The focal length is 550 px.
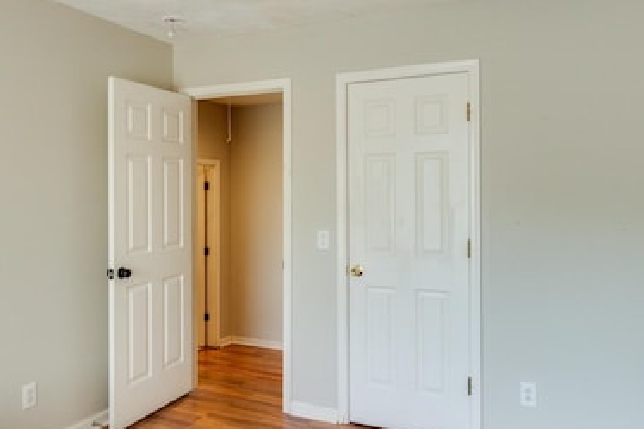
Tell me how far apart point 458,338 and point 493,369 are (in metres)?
0.23

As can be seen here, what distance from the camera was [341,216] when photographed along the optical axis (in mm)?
3324

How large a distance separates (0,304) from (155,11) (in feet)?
5.76

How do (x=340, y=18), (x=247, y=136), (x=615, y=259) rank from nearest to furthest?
(x=615, y=259), (x=340, y=18), (x=247, y=136)

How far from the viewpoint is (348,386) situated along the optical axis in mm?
3376

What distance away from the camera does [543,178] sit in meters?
2.85

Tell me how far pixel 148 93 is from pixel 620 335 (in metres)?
2.88

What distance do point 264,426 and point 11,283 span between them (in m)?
1.64

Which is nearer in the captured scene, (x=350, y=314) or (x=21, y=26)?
(x=21, y=26)

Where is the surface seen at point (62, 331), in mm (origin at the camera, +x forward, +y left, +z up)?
(3018, 1433, -645)

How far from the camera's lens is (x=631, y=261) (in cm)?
270

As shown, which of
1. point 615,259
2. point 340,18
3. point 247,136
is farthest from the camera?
point 247,136

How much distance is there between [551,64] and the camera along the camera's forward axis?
9.24ft

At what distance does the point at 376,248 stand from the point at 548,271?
0.93m

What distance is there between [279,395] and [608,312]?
2157mm

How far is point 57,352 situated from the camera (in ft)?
9.82

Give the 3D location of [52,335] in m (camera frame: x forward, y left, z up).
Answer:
(2.96, 1.46, -0.65)

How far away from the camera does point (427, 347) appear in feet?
10.4

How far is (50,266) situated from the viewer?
293 centimetres

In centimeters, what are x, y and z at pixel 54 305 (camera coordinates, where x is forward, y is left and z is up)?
(296, 146, -49)

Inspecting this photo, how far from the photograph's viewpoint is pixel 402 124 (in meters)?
3.17

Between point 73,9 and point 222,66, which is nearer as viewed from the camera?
point 73,9

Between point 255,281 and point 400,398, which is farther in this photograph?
point 255,281
